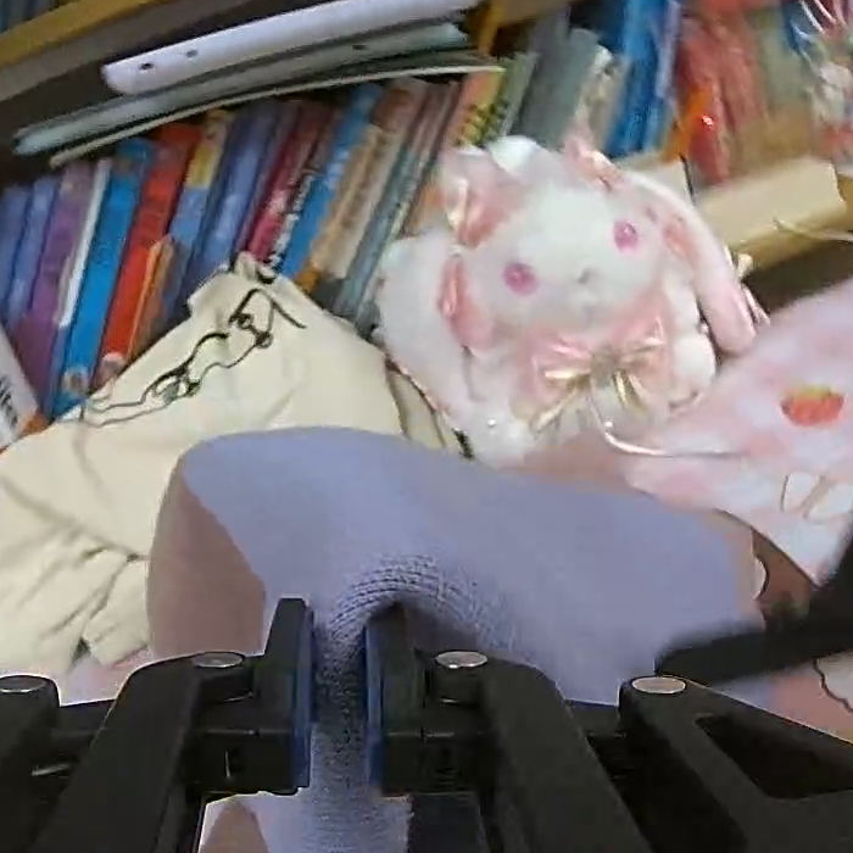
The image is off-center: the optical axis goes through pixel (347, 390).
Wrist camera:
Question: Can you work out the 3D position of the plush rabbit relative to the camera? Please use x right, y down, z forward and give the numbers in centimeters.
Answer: 11.9, -4.4, 47.5

